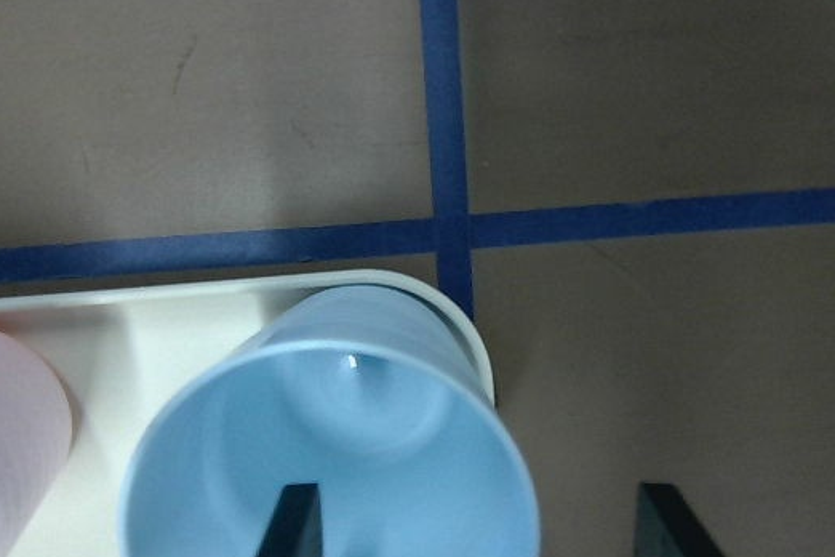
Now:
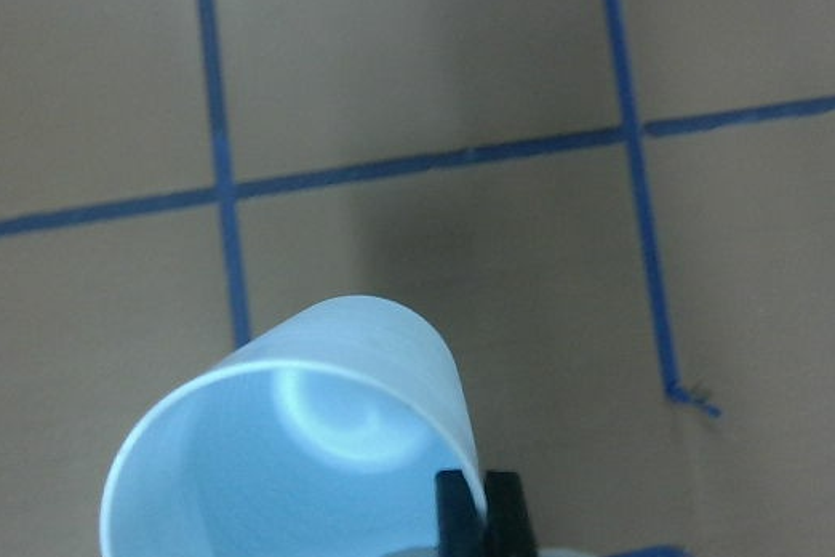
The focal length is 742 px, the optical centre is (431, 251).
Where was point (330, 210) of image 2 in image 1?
out of view
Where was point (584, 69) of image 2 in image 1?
out of view
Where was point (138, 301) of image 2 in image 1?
out of view
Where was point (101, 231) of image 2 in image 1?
out of view
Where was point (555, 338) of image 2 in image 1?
out of view
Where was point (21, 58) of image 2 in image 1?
out of view
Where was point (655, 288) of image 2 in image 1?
out of view
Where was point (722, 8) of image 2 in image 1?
out of view
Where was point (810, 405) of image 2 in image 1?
out of view
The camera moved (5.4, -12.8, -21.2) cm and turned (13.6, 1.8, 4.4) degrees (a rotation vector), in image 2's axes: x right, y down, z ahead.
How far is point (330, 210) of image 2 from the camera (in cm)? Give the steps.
Match in image 1: out of view, so can't triangulate
Estimated depth: about 42.0 cm
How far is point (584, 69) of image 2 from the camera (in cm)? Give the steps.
Match in image 1: out of view, so can't triangulate
Estimated depth: about 43.2 cm
